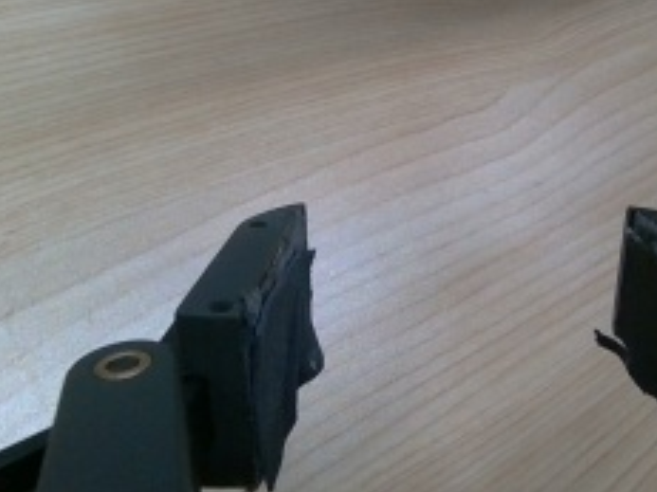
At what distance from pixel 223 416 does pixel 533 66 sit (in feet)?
0.612

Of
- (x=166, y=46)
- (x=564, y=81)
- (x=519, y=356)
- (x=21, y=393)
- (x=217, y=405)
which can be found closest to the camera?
(x=217, y=405)

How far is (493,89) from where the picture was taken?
20.9 cm

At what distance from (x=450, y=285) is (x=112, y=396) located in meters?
0.123

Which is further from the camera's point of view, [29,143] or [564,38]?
[564,38]

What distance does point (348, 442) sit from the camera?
6.04 inches

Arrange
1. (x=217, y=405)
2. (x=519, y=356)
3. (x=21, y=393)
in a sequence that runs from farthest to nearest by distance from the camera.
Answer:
(x=519, y=356) → (x=21, y=393) → (x=217, y=405)

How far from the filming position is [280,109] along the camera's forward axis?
190 millimetres

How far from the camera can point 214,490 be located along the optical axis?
0.144 meters

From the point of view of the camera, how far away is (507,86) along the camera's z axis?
0.211m

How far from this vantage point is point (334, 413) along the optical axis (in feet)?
0.510

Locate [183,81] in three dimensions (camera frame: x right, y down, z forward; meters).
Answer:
(-0.042, -0.049, 0.188)

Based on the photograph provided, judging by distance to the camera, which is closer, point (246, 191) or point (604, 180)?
point (246, 191)

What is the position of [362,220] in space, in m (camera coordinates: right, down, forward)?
(0.010, -0.007, 0.179)

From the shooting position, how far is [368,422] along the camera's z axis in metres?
0.156

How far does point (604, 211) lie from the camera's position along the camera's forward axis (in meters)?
0.197

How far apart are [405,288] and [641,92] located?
131 mm

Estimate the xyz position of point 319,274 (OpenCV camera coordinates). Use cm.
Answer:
(-0.2, 0.8, 17.0)

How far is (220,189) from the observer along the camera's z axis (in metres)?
0.176

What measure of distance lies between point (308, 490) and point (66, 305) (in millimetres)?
73

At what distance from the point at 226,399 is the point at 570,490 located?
12.0cm

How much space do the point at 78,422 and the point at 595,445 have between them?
145mm
